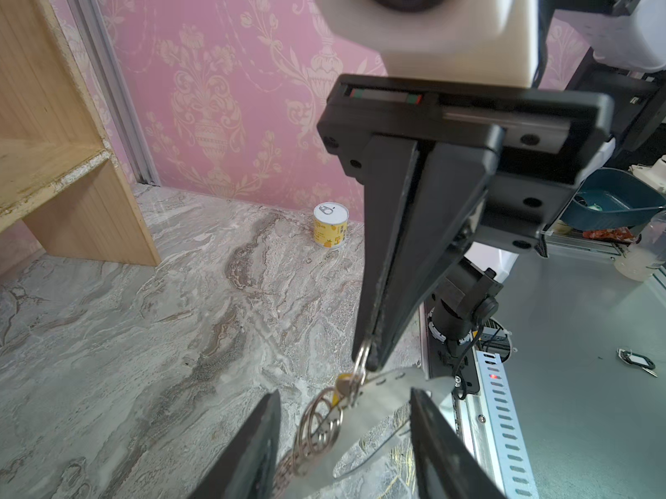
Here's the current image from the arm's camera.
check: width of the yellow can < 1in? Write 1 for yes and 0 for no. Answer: 0
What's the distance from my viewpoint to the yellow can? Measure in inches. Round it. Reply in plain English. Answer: Around 23in.
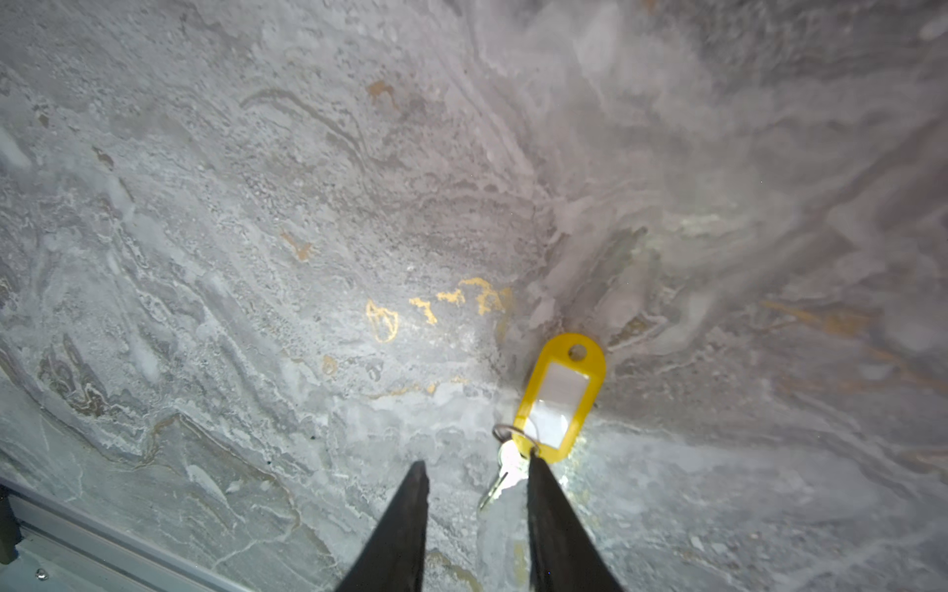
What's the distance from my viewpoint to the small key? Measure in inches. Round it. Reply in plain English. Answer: Around 5in.
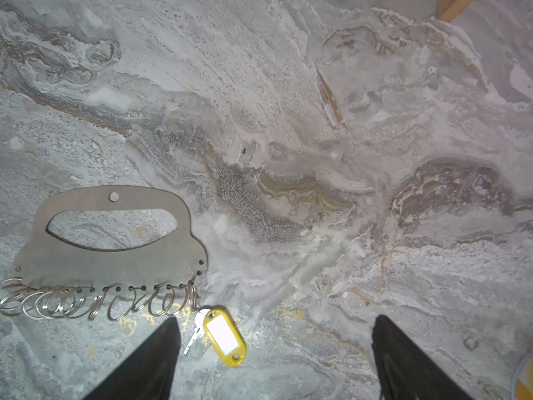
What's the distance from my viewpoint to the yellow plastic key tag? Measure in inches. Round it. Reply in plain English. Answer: Around 8in.
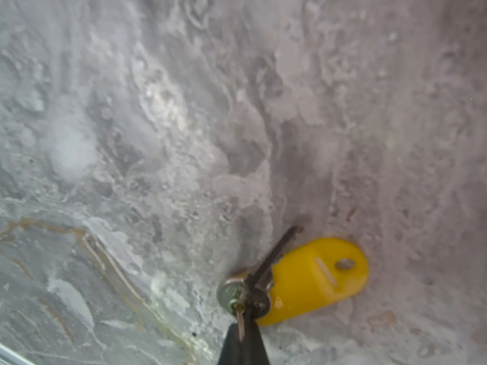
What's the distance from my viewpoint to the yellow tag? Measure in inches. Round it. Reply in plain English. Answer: Around 3in.
